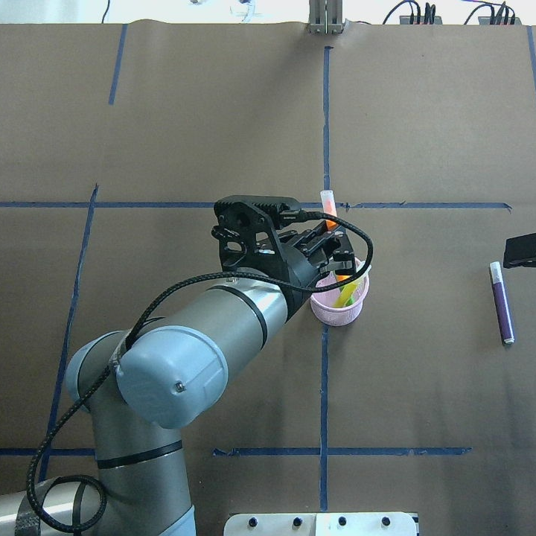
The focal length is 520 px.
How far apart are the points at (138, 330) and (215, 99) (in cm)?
64.2
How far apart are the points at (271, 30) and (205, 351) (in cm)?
82.2
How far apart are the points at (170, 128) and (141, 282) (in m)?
0.293
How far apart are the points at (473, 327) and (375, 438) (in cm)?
22.9
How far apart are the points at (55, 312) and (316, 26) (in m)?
0.701
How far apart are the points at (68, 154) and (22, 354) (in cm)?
36.1
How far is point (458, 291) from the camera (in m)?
0.847
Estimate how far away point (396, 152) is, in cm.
93.6
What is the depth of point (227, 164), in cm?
92.8
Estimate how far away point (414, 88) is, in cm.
98.4
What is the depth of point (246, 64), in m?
1.001
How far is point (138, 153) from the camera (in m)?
0.930
